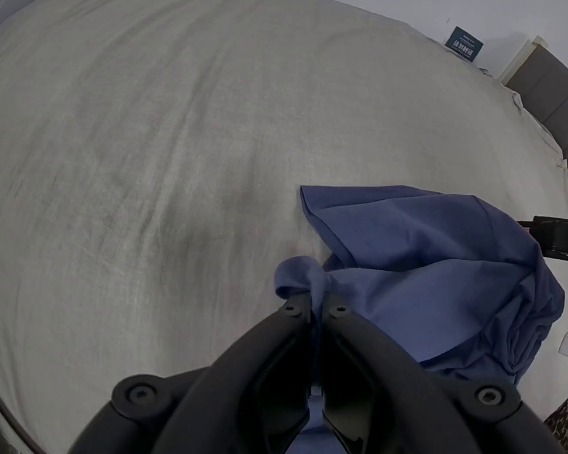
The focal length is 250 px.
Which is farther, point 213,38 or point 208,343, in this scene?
point 213,38

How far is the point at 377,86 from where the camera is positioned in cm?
32.9

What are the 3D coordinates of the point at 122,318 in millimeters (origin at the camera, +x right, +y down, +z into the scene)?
(-116, 68, 149)

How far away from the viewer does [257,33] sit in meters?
0.327

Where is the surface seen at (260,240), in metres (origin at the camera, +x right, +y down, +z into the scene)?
(-0.018, 0.011, 0.194)

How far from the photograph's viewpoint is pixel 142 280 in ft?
0.534

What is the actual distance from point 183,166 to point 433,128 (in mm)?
359

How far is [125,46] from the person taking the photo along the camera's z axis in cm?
24.9

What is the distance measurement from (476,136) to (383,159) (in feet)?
0.920

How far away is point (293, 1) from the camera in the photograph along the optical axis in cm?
46.8

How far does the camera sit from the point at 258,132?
0.236 m

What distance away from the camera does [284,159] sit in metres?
0.229

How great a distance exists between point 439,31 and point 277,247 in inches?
43.66

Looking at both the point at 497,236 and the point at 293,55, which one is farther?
the point at 293,55

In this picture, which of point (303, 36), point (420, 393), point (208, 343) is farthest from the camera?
point (303, 36)

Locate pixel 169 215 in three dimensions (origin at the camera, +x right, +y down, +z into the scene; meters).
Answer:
(-0.091, -0.007, 0.185)

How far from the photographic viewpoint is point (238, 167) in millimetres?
215

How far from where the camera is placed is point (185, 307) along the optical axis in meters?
0.163

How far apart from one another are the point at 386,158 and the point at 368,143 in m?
0.028

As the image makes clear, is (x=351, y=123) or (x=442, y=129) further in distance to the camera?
(x=442, y=129)

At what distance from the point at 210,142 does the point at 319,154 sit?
10.9cm

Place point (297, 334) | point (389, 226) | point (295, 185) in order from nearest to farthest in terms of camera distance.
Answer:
point (297, 334) < point (389, 226) < point (295, 185)

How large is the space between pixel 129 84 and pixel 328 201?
265 mm
